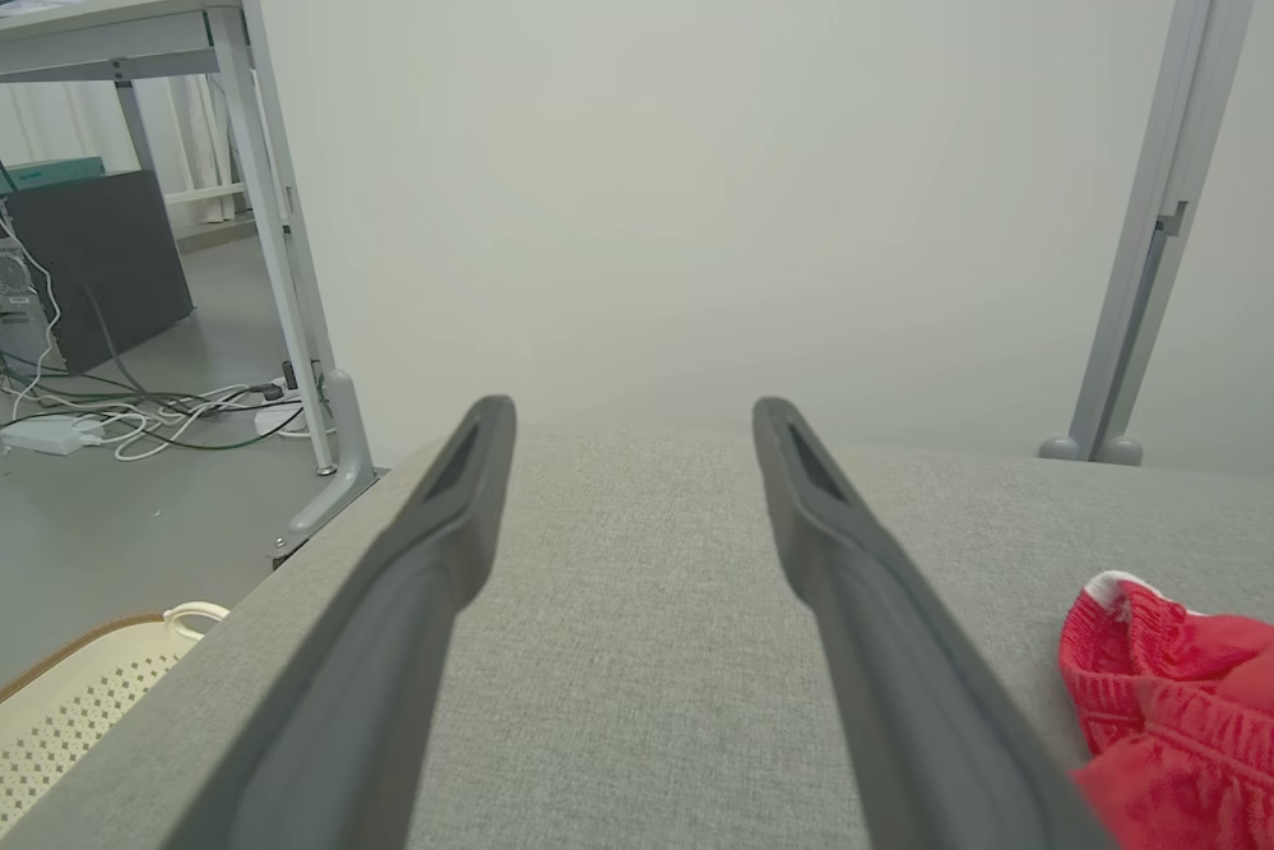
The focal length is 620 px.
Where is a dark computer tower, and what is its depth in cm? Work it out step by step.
Position in the image: (89, 222)
Endpoints: (48, 187), (97, 364)
Span in the image = √((97 - 48)² + (364 - 187)²) = 184 px
Actual span ≈ 43.3 cm
Depth = focal length × actual span / span in the image = 620 × 43.3 / 184 = 145.9 cm
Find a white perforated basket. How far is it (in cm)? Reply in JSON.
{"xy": [61, 707], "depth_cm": 52.1}
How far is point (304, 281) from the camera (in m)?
0.855
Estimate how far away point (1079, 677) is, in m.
0.218
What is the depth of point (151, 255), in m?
1.661
